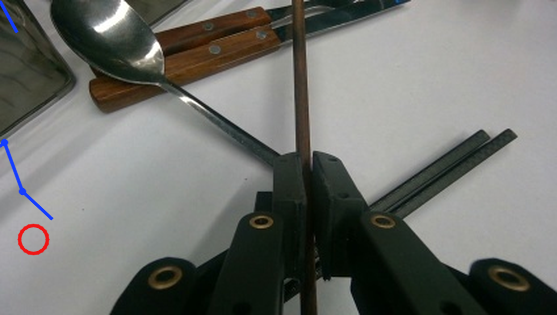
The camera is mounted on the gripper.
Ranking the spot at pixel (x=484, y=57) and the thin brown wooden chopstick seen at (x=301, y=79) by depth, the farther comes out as the spot at pixel (x=484, y=57).
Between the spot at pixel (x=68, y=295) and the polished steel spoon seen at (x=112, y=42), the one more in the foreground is the spot at pixel (x=68, y=295).
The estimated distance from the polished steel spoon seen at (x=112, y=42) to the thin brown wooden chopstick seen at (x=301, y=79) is 8.4 cm.
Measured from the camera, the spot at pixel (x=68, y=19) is 11.6 cm away.
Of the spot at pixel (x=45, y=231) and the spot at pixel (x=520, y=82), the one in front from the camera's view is the spot at pixel (x=45, y=231).
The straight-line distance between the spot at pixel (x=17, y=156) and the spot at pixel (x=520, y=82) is 26.9 cm.
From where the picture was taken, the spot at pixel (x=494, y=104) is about 16.3 cm away.
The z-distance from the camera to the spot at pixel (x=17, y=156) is 11.9 cm.
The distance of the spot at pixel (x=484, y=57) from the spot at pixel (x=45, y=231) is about 25.1 cm.
